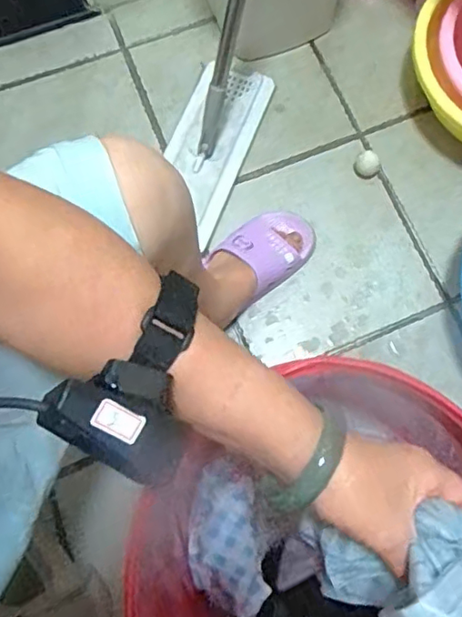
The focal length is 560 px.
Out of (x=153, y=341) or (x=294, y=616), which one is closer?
(x=153, y=341)

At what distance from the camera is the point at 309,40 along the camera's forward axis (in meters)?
0.89

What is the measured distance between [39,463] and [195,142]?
0.54m

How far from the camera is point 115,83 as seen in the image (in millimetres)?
914

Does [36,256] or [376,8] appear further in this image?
[376,8]

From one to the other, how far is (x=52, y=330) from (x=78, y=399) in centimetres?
4.5

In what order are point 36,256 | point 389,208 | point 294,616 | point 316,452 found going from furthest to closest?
point 389,208 > point 294,616 > point 316,452 > point 36,256

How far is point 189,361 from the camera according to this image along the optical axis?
1.008 feet

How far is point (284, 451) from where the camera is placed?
0.31 m

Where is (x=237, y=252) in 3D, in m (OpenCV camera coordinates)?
(0.011, -0.080, 0.766)

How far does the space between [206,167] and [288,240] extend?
17.6cm

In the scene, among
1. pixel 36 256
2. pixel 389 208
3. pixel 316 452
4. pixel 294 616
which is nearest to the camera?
pixel 36 256

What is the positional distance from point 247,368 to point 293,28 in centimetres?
74.1

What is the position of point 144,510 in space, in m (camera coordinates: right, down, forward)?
(-0.090, 0.212, 0.643)

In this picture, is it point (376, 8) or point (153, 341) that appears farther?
point (376, 8)

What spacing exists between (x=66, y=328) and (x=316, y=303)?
55.9 cm

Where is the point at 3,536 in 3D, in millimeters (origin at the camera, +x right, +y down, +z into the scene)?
(-176, 175, 483)

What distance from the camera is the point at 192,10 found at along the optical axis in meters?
0.93

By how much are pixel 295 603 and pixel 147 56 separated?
81.0 cm

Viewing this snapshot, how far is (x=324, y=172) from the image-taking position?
84.9 cm

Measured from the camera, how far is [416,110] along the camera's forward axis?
85.2cm

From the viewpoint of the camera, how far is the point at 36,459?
1.570ft

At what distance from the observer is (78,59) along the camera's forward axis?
0.91 metres
